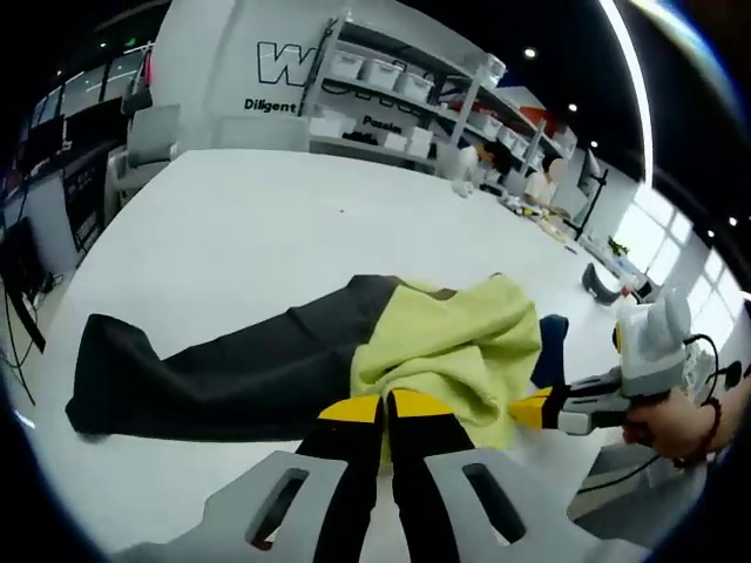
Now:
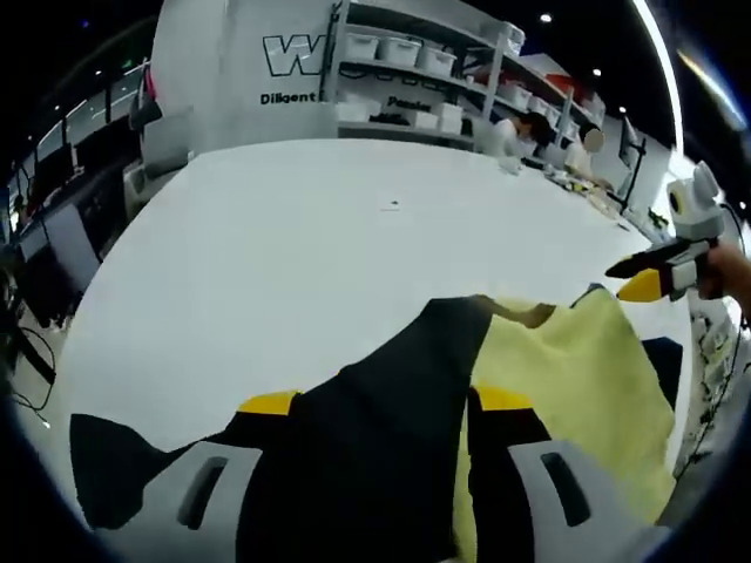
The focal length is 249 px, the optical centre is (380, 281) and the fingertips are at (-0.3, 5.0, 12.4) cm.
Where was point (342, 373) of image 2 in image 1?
[289, 311]
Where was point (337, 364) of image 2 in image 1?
[286, 306]
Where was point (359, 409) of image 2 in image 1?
[297, 330]
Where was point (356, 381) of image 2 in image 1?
[297, 315]
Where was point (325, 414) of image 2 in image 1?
[275, 331]
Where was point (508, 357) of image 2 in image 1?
[410, 312]
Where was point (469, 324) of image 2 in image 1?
[380, 290]
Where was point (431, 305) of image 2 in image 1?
[354, 279]
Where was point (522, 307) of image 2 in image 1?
[429, 286]
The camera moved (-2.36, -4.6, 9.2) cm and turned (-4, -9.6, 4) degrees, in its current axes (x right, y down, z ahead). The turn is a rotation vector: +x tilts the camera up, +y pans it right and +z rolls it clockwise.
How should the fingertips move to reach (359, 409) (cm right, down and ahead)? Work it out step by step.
Same point in image 1: (297, 330)
Lens distortion: too large to triangulate
Depth ≈ 13.8 cm
Right of the camera ≈ -1.3 cm
Down from the camera ≈ 7.9 cm
From the fingertips = (right, down, depth) - fingertips = (-1.3, 7.9, 13.8) - (-0.3, 5.0, 12.4) = (-1.0, 2.9, 1.4) cm
Between the fingers? no
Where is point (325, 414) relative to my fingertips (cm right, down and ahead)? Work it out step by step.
Same point in image 1: (275, 331)
Lens distortion: too large to triangulate
Depth ≈ 13.3 cm
Right of the camera ≈ -3.4 cm
Down from the camera ≈ 8.1 cm
From the fingertips = (right, down, depth) - fingertips = (-3.4, 8.1, 13.3) - (-0.3, 5.0, 12.4) = (-3.1, 3.1, 0.9) cm
Between the fingers? no
